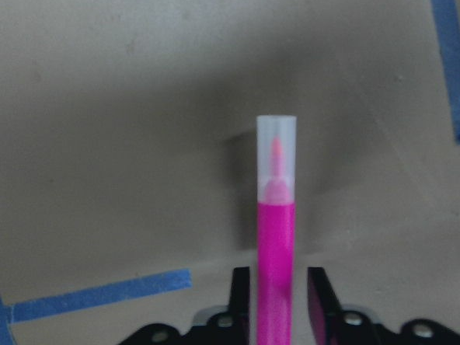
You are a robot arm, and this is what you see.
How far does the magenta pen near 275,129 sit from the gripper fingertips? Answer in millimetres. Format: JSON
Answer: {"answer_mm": 71}
